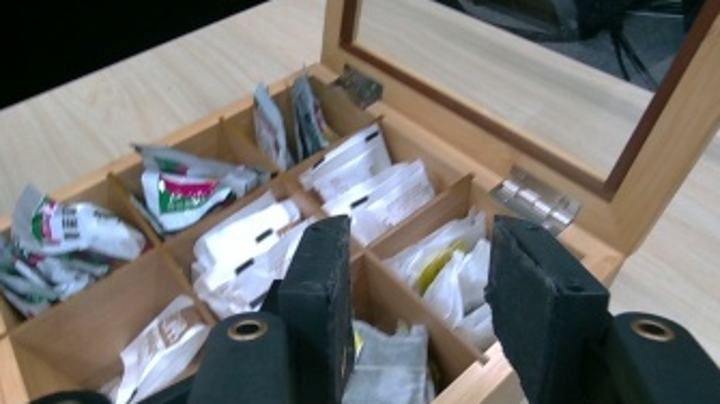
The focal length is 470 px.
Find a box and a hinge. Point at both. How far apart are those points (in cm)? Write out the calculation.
Box: at (501, 170), depth ≈ 23.5 cm
Hinge: at (540, 205), depth ≈ 22.2 cm
Difference across the image ≈ 2.3 cm
Depth difference = 23.5 - 22.2 = 1.3 cm
Distance = sqrt(difference across the image^2 + depth difference^2) = sqrt(2.3^2 + 1.3^2) = 2.6 cm
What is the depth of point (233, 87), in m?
0.44
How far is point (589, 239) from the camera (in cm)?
20.7
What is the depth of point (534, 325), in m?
0.07
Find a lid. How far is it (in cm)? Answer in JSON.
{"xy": [441, 59], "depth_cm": 25.3}
